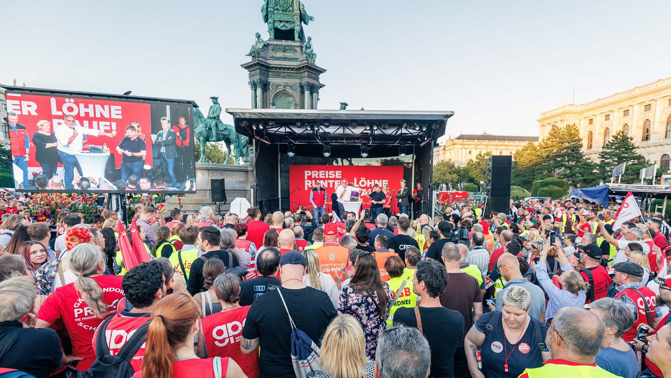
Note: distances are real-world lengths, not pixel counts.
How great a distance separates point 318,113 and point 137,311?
28.3 feet

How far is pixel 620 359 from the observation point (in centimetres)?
204

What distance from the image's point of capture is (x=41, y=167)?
26.4 ft

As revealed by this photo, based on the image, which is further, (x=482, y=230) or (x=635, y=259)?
(x=482, y=230)

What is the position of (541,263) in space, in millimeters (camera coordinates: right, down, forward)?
(2394, 860, 3506)

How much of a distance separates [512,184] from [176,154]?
51.6 metres

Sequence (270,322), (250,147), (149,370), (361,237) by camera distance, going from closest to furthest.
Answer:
(149,370), (270,322), (361,237), (250,147)

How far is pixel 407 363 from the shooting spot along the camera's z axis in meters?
1.55

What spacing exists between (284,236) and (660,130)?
213ft

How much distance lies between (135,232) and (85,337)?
109 cm

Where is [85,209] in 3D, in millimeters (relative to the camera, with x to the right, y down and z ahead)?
(-8695, 729, 10500)

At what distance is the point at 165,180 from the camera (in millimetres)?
8789

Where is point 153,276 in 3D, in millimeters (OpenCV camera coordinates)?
(-1245, 596, 2066)

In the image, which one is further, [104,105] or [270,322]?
[104,105]

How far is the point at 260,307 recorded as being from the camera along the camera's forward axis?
84.6 inches

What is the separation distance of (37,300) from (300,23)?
73.6 feet

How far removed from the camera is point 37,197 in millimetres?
9836

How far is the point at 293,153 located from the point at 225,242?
986 centimetres

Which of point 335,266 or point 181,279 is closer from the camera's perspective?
point 181,279

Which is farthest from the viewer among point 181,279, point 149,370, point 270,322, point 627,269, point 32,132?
point 32,132

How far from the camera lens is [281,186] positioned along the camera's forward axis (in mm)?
14984

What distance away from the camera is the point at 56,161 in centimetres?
812

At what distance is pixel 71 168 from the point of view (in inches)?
322
